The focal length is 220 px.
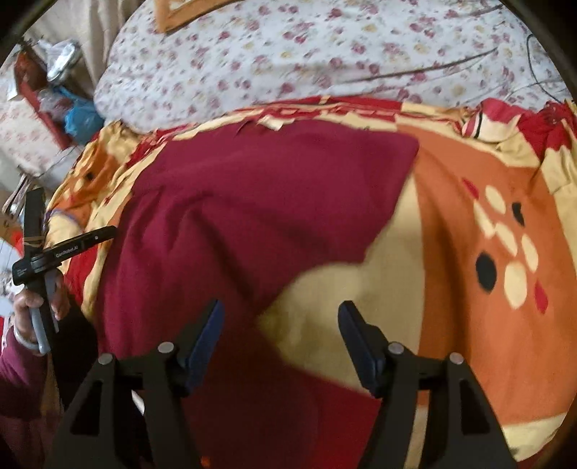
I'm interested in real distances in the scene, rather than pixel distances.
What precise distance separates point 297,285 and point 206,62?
0.549 metres

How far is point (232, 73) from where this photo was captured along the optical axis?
1.217 ft

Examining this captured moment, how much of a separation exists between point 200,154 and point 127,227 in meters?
0.164

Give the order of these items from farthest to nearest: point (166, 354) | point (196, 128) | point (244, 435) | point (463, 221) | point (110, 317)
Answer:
point (196, 128) → point (110, 317) → point (463, 221) → point (244, 435) → point (166, 354)

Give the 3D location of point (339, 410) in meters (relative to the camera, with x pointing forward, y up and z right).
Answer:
(0.119, -0.114, 0.042)

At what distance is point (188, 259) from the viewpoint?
19.0 centimetres

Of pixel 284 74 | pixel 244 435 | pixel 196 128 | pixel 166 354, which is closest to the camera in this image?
pixel 166 354

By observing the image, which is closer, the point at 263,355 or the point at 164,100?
the point at 263,355

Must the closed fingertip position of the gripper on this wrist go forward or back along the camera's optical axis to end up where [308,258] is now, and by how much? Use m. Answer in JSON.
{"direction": "forward", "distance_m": 0.044}

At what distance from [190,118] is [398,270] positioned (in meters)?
0.584

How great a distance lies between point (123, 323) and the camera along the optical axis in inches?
7.60

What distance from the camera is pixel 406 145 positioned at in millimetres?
167

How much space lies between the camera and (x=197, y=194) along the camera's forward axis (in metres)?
0.234

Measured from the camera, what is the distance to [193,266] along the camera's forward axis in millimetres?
187

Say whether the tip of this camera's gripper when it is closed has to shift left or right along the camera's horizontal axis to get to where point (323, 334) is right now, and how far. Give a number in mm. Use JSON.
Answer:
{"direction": "right", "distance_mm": 31}

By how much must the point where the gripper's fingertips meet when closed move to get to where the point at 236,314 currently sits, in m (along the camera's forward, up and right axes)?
(0.033, -0.016, -0.034)

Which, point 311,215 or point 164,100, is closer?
point 311,215

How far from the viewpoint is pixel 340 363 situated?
0.135m

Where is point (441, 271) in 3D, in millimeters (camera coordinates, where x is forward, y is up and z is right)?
(133, -18, 122)

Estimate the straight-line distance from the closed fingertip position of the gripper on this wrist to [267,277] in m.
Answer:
0.048

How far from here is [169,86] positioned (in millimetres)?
444

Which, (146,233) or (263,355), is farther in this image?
(146,233)

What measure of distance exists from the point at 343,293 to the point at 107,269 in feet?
1.088

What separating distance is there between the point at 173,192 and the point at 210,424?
10.81 inches

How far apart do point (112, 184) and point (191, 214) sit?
1.575 feet

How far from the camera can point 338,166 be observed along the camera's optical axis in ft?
0.623

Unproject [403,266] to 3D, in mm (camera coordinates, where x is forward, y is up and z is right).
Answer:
(148, -15, 94)
